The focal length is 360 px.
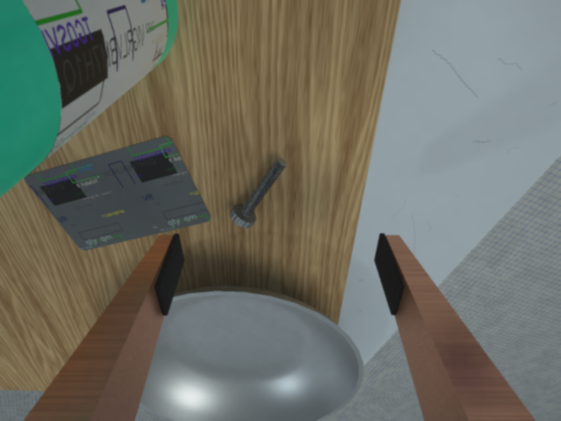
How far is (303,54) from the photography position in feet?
0.50

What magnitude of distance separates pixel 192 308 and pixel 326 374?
11.1 centimetres

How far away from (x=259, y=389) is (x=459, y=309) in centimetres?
159.3

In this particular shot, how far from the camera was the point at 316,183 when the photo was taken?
0.19 m

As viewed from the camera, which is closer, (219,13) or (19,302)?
(219,13)

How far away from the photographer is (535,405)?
82.65 inches

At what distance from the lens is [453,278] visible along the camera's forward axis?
150.5 cm

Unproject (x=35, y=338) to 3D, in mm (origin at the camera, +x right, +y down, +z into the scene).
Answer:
(-186, 97, 272)

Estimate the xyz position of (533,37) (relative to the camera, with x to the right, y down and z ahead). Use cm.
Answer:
(10.4, -7.1, 14.8)

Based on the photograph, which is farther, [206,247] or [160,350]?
[160,350]

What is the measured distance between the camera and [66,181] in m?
0.19

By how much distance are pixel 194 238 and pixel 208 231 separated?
11 mm

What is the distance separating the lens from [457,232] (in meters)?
0.21

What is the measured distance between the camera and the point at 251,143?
176 mm

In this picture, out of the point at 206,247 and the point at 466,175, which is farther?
the point at 206,247

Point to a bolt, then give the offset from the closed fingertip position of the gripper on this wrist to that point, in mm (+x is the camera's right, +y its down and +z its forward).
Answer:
(246, 211), offset (-17, -16, 29)

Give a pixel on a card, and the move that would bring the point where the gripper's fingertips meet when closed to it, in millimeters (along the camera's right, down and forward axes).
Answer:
(121, 194), offset (-85, -25, 34)

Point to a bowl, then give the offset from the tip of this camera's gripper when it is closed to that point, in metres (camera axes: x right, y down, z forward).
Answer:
(249,359), offset (-0.023, 0.099, 0.117)

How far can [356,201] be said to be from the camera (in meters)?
0.20

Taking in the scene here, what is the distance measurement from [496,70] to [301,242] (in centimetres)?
12.7
